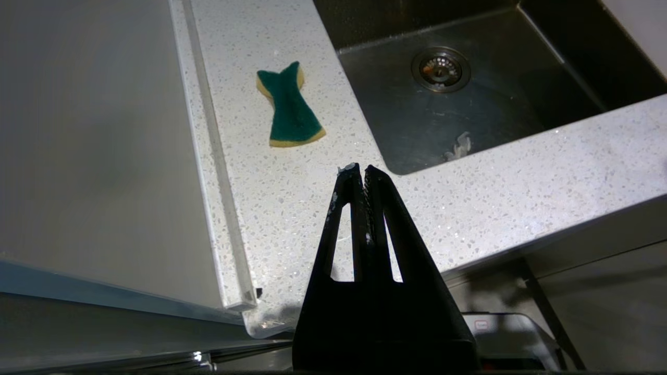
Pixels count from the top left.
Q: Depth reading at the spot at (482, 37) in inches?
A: approx. 27.0 in
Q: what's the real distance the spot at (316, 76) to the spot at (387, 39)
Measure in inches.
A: approx. 16.0 in
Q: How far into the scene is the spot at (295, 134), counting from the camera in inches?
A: approx. 12.7 in
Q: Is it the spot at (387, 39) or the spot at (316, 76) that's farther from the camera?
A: the spot at (387, 39)
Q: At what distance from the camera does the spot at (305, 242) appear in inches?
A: approx. 11.0 in
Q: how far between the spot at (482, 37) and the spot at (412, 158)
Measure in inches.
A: approx. 12.7 in
